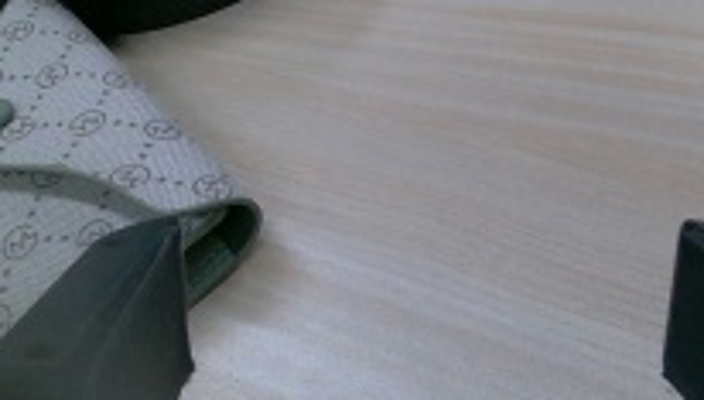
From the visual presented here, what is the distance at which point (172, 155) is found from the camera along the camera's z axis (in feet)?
0.546

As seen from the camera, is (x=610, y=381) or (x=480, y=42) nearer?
(x=610, y=381)

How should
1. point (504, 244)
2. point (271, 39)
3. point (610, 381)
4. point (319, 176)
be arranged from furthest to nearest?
point (271, 39) → point (319, 176) → point (504, 244) → point (610, 381)

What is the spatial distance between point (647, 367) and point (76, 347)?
11.2 centimetres

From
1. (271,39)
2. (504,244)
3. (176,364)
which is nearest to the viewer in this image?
(176,364)

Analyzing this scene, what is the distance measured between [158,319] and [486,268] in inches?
3.51

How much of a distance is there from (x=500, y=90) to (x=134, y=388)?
0.132 meters

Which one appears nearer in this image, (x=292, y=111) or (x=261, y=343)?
(x=261, y=343)

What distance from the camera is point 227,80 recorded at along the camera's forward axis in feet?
0.690

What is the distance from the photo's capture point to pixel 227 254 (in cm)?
17.1

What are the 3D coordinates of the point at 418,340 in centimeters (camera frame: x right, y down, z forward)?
(1.4, 2.9, 15.5)

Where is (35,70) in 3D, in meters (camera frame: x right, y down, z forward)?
(-0.080, -0.033, 0.190)

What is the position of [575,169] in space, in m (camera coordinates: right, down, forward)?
(0.051, -0.007, 0.169)

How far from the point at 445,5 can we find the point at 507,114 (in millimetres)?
43

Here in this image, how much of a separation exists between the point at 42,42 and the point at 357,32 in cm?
8.4

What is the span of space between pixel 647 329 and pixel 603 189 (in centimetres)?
3.4

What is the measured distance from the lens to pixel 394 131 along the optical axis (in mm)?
188

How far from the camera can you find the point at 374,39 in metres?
0.206

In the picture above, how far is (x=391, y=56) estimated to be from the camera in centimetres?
20.1

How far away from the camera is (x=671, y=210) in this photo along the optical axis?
0.158m

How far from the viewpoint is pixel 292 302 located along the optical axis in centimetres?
16.7

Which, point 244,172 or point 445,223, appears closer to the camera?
point 445,223

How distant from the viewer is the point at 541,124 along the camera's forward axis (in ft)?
0.585
